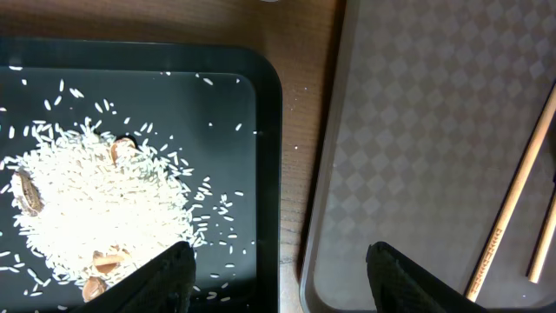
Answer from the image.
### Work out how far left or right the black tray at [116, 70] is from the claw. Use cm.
10 cm to the left.

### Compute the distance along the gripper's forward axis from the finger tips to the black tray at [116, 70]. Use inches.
4 in.

